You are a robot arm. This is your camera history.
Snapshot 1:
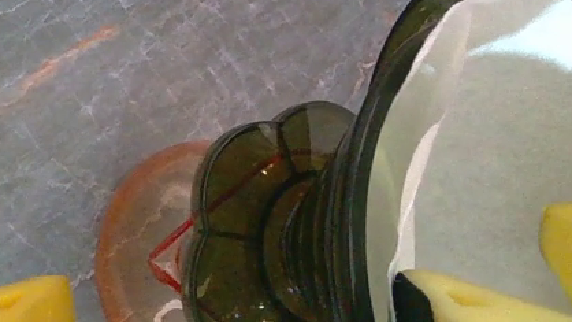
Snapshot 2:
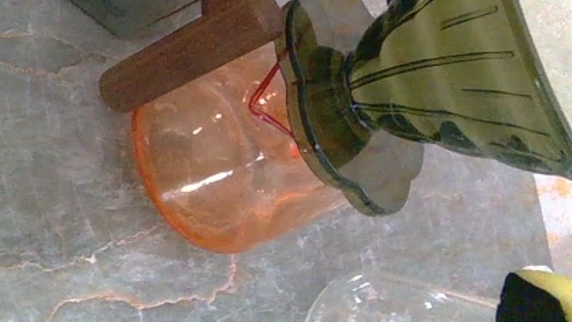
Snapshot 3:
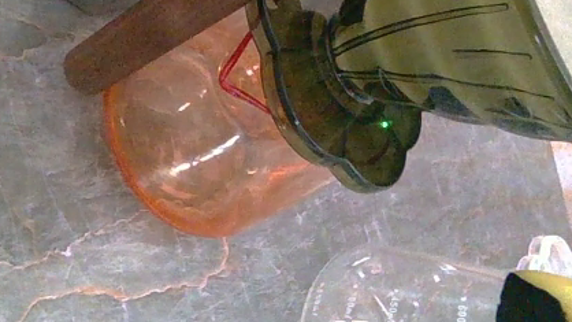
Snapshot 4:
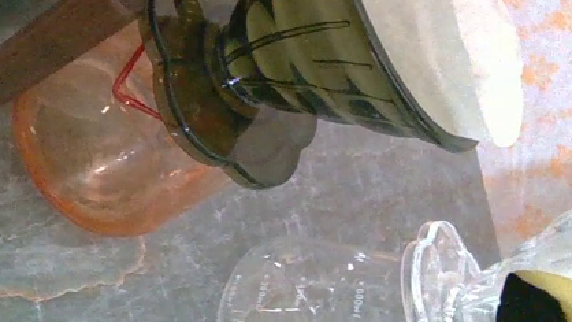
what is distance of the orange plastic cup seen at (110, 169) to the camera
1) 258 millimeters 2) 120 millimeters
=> 1
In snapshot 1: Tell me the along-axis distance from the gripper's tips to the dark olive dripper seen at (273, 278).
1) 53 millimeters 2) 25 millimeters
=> 1
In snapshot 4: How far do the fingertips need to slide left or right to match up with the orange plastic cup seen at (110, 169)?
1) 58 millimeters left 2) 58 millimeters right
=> 1
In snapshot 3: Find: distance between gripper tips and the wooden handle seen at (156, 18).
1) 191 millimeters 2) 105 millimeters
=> 2
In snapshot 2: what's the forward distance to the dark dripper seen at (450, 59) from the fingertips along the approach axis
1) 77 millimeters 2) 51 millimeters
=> 1
